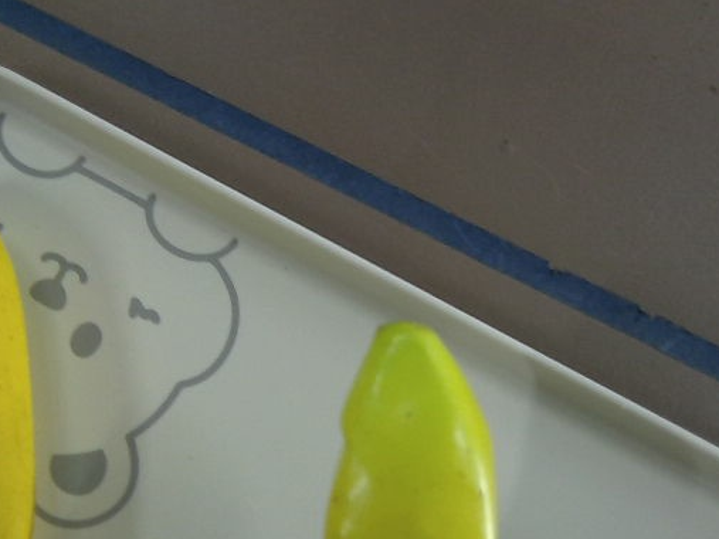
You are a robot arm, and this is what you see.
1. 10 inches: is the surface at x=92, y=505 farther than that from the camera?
no
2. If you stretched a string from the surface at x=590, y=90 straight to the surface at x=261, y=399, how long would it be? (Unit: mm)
144 millimeters
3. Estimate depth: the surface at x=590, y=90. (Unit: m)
0.216 meters
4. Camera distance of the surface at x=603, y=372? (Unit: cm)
20.2 centimeters
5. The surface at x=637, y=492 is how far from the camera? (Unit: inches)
7.7 inches
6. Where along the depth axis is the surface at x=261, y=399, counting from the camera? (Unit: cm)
19.7 centimeters
